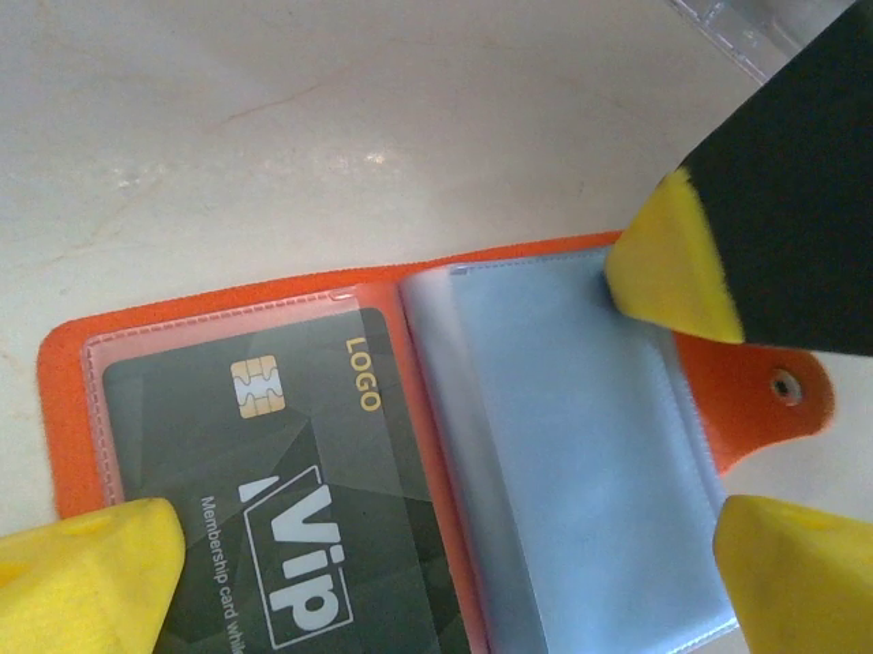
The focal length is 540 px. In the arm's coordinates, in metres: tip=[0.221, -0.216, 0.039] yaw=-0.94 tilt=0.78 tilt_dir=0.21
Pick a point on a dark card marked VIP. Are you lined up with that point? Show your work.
Dark card marked VIP: pixel (274, 491)
Where the gripper would land if lowered vertically: (411, 515)
Gap right in the picture ≈ -0.028 m
Gap up in the picture ≈ 0.006 m
Picture right, in the arm's axes = (cos(yaw), sin(yaw)) = (cos(-0.94), sin(-0.94)) = (0.590, -0.808)
Picture up, in the arm's axes = (-sin(yaw), cos(yaw)) = (0.808, 0.590)
Move = gap right × picture right + gap up × picture up = -0.028 × (0.590, -0.808) + 0.006 × (0.808, 0.590) = (-0.012, 0.026) m
Target = tip + move = (0.221, -0.216) + (-0.012, 0.026) = (0.209, -0.190) m
Distance to move = √((-0.012)² + 0.026²) = 0.029 m
Lined up (within 0.02 m)? 0.029 ≥ 0.02, so no
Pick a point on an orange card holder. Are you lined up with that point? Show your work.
Orange card holder: pixel (764, 395)
Where the gripper would land if lowered vertically: (411, 515)
Gap right in the picture ≈ 0.095 m
Gap up in the picture ≈ 0.026 m
Picture right, in the arm's axes = (cos(yaw), sin(yaw)) = (cos(-0.94), sin(-0.94)) = (0.590, -0.808)
Picture up, in the arm's axes = (-sin(yaw), cos(yaw)) = (0.808, 0.590)
Move = gap right × picture right + gap up × picture up = 0.095 × (0.590, -0.808) + 0.026 × (0.808, 0.590) = (0.077, -0.061) m
Target = tip + move = (0.221, -0.216) + (0.077, -0.061) = (0.298, -0.277) m
Distance to move = √(0.077² + (-0.061)²) = 0.098 m
Lined up (within 0.02 m)? 0.098 ≥ 0.02, so no
